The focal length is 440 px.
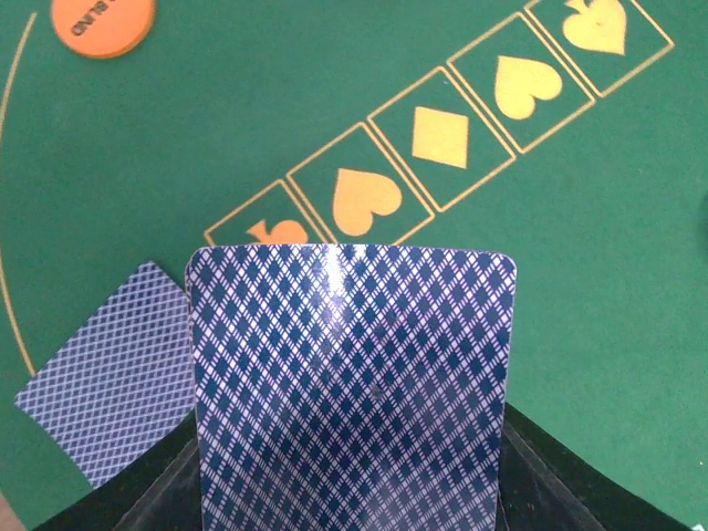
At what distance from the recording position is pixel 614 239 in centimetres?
18.7

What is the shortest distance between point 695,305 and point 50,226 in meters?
0.288

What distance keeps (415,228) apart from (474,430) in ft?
0.399

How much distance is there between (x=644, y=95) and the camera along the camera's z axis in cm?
19.3

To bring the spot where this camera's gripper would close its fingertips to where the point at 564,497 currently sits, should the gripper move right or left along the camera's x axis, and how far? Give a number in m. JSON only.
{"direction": "right", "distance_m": 0.029}

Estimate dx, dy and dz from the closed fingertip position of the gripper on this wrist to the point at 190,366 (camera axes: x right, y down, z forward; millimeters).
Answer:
(-70, 7, 91)

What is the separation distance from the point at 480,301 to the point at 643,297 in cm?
14.8

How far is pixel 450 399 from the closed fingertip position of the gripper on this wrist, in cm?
2.6

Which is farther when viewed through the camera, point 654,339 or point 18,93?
point 18,93

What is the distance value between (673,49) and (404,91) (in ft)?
0.405

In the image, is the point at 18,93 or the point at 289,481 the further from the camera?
the point at 18,93

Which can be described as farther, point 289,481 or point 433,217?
point 433,217

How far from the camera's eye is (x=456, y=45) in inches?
7.88

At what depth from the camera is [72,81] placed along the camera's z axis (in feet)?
0.677

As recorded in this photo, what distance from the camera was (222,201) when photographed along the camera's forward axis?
196mm

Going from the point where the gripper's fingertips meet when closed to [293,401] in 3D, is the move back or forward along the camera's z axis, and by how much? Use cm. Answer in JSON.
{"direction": "back", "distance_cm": 1.8}

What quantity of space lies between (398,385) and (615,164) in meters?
0.170

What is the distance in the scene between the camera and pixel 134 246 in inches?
7.72

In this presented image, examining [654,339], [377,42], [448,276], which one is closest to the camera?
[448,276]

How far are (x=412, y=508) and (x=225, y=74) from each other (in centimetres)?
19.6

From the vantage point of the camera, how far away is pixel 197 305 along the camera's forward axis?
7.2 centimetres

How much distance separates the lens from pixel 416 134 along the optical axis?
0.196 meters

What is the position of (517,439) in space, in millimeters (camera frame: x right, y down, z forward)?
(29, 30, 75)

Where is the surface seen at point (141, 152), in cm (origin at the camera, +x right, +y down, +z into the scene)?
(-9.8, -5.5, 20.1)

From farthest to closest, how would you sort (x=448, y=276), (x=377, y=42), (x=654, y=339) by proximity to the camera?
(x=377, y=42), (x=654, y=339), (x=448, y=276)

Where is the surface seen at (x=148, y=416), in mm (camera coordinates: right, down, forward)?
(-87, 63, 185)

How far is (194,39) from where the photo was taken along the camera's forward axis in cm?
20.6
